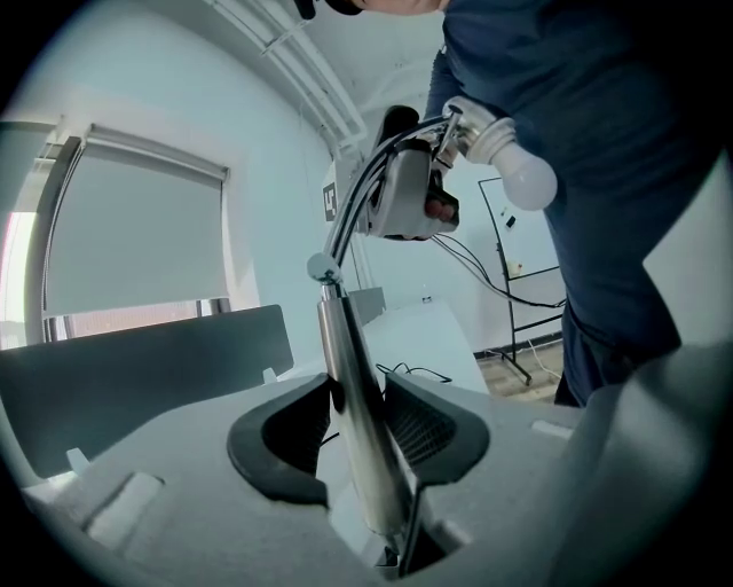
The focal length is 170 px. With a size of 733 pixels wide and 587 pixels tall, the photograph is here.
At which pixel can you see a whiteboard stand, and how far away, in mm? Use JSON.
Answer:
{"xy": [514, 328], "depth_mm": 1328}

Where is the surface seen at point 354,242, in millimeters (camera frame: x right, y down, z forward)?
(-104, -475, 1632)

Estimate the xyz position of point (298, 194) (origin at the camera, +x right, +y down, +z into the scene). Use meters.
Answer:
(-0.427, -0.622, 0.980)

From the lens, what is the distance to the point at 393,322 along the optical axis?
1.11 metres

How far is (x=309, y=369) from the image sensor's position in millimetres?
612

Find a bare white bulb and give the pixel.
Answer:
(520, 172)

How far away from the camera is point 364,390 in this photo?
9.4cm

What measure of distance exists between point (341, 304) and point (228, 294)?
79.6 cm

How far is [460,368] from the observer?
0.38 m

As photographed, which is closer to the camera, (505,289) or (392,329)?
(392,329)

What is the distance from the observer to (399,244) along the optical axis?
172.7cm

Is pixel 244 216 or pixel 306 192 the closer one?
pixel 244 216

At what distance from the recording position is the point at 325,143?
1.59 metres

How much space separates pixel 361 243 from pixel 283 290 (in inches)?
41.70

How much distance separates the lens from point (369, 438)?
0.08 m

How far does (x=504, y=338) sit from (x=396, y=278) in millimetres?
1289

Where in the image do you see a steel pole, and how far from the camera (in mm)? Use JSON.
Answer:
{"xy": [349, 378], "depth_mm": 95}

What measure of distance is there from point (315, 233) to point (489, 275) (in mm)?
1554

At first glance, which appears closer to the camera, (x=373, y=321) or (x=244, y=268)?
(x=244, y=268)

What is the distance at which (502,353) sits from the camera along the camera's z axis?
1464 mm
